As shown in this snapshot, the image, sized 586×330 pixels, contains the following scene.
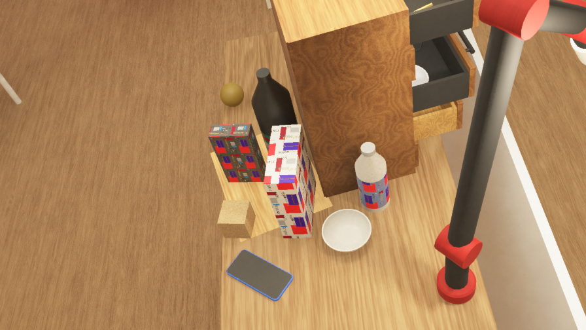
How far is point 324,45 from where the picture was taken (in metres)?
1.082

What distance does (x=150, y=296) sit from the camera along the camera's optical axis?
2119mm

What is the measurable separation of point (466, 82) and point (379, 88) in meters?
0.199

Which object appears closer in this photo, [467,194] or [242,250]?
[467,194]

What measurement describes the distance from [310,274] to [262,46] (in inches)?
31.16

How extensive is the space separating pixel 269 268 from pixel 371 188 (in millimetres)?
284

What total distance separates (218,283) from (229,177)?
2.393ft

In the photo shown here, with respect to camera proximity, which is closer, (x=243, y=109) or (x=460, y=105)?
(x=460, y=105)

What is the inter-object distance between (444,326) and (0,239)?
6.295ft

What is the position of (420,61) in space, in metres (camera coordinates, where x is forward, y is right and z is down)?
(1.371, 0.290, -0.236)

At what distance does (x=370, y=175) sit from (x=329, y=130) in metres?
0.129

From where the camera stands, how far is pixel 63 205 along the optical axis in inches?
97.05

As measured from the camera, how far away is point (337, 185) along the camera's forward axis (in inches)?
55.07

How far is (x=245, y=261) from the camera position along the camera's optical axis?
1348 millimetres

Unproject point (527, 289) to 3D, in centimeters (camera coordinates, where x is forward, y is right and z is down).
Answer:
(132.5, 51.6, 27.3)

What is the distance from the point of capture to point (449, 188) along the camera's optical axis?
1378mm

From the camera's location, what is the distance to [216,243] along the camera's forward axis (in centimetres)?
220.9

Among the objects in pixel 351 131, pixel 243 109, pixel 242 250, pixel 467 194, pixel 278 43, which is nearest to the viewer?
pixel 467 194

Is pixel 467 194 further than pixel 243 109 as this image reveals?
No

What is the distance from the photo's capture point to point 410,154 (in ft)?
4.486

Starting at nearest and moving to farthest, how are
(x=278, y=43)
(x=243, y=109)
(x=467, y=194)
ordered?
(x=467, y=194)
(x=243, y=109)
(x=278, y=43)

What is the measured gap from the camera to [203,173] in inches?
95.77

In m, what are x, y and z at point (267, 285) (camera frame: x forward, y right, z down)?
(1.301, -0.054, 0.260)
